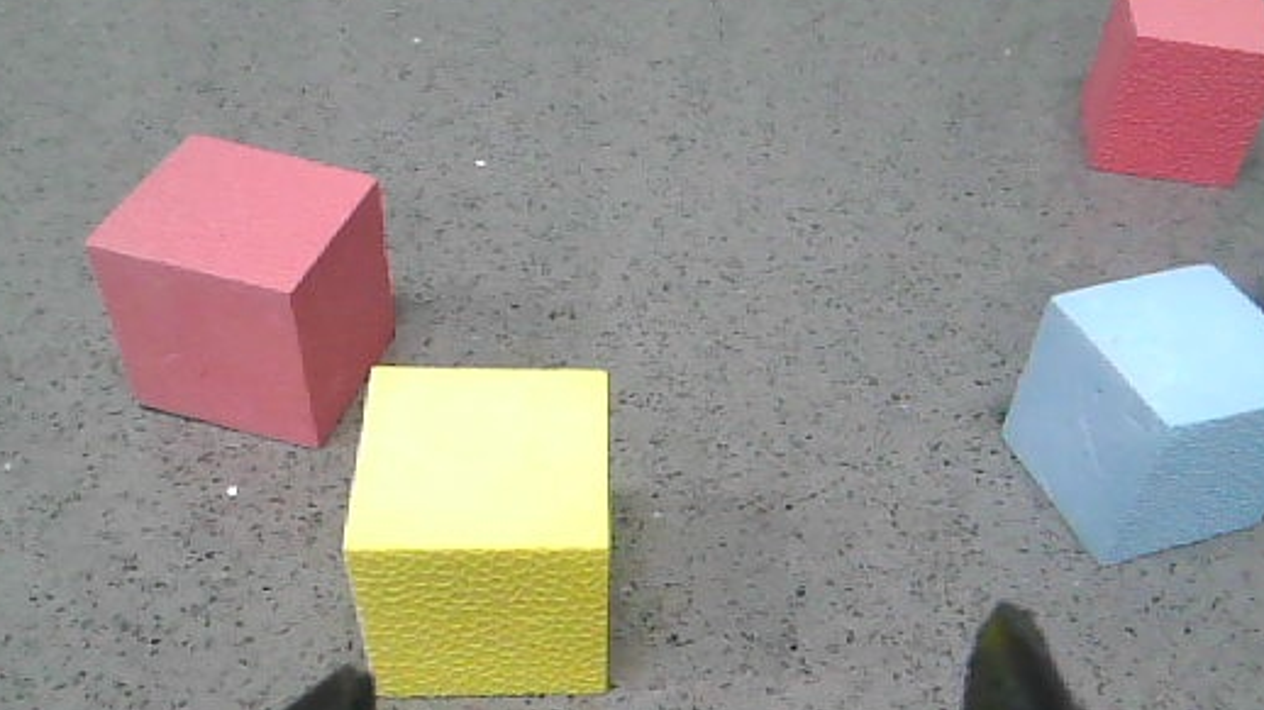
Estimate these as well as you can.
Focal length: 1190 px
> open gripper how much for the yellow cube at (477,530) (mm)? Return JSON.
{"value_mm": 59}
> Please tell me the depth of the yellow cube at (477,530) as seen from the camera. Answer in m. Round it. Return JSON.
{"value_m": 0.27}
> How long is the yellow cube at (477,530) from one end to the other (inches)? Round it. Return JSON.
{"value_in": 3}
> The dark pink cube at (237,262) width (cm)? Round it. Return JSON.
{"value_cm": 9}
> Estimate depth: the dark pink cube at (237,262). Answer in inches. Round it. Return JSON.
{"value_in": 13}
